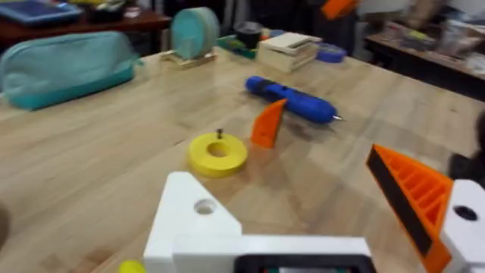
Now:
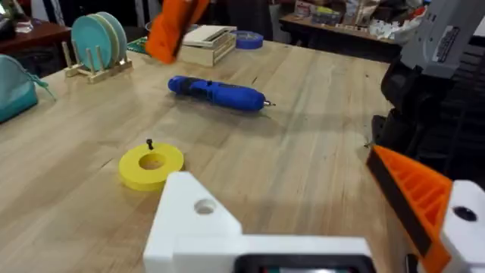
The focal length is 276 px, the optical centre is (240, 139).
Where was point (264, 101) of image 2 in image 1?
[335, 116]
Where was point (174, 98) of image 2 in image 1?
[247, 97]
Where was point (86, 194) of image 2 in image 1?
[158, 164]
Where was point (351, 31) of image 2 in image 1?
[444, 61]
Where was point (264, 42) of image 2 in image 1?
[345, 57]
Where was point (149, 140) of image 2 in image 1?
[220, 130]
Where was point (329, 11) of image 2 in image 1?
[422, 37]
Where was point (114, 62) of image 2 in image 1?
[202, 54]
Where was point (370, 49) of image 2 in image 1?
[464, 84]
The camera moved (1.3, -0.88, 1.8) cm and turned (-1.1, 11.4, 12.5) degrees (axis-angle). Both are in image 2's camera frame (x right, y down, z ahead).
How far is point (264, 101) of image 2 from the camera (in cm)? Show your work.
Match in image 1: (335, 116)
Lens distortion: small
Corrected for the turn = (335, 116) rotated by (1.1, -11.4, -12.5) degrees = (270, 98)
Shift in x = 270 - 264 = 6 px, too small to triangulate
Depth by eye ≈ 56.5 cm
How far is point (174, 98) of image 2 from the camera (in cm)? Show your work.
Match in image 1: (247, 97)
Lens distortion: small
Corrected for the turn = (247, 97) rotated by (1.1, -11.4, -12.5) degrees = (182, 96)
Shift in x = 182 - 174 = 8 px, too small to triangulate
Depth by eye ≈ 58.2 cm
